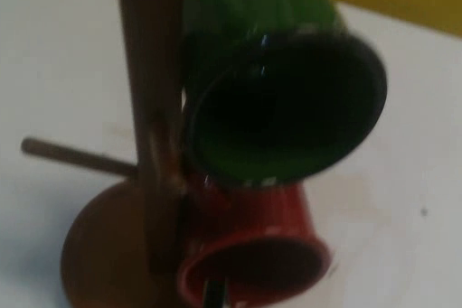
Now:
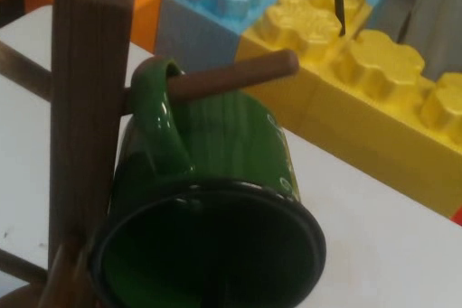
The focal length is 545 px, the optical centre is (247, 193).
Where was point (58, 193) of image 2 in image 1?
[137, 84]
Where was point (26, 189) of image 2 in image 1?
[71, 106]
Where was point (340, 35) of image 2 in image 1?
out of view
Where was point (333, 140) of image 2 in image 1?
out of view
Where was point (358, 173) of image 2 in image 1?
[379, 19]
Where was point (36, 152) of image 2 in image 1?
[68, 70]
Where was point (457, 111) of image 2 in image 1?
out of view
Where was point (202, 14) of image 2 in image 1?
out of view
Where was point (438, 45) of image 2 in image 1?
out of view
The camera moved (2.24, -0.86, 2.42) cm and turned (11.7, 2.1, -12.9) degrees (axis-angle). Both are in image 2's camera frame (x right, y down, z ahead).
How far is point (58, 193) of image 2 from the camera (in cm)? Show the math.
In image 1: (137, 84)
Lens distortion: small
With the camera's turn undone = (137, 84) rotated by (-11.7, -2.1, 12.9) degrees = (133, 172)
Disparity in x = 133 - 58 = 75 px
Pixels from centre = 133 - 247 = -114 px
Depth = (focal length * move right - pixels from centre * move ahead) / disparity = (545 * 2.24 - (-114) * 2.42) / 75 = (1220.8 - (-275.88)) / 75 = 1496.68 / 75 = 20.0 cm
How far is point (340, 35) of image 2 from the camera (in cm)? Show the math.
In image 1: out of view, so can't triangulate
Estimated depth: about 99.6 cm
